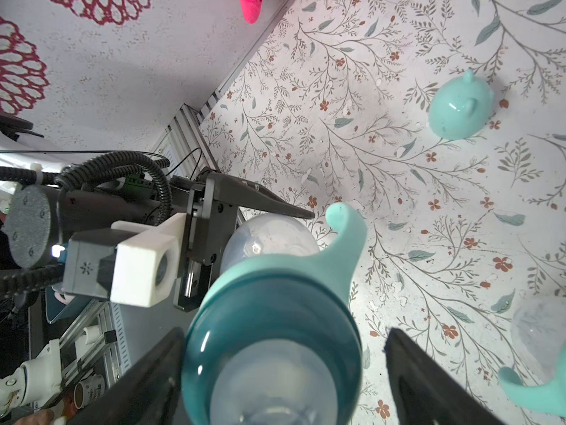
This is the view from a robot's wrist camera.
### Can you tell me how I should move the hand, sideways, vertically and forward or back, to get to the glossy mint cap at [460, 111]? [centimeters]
right: 20.2 / up: 5.8 / forward: 23.6

